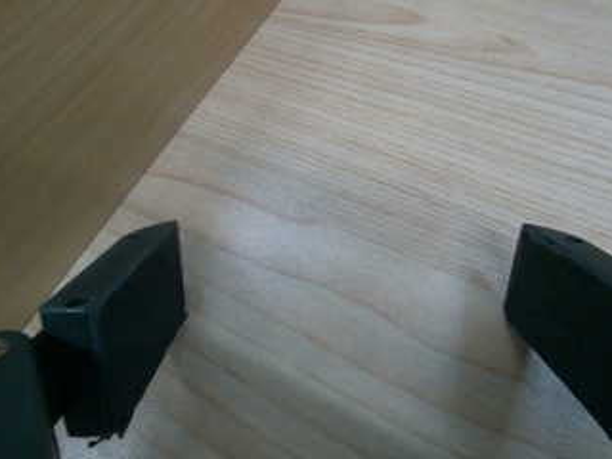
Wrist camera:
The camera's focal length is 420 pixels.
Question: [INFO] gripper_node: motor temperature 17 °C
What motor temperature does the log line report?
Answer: The log line reports a motor temperature of 17 °C.

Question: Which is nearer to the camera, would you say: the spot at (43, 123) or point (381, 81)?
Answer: spot at (43, 123)

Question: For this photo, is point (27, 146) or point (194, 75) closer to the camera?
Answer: point (27, 146)

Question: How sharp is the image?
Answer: Slightly soft and grainy

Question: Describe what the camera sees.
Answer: The camera looks down at a pale surface with a wood-grain pattern, with a browner wood-like area across the upper left corner. Dark gripper fingers reach in from the lower left and the right, and nothing is held between them.

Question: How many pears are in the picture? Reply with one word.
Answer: Zero

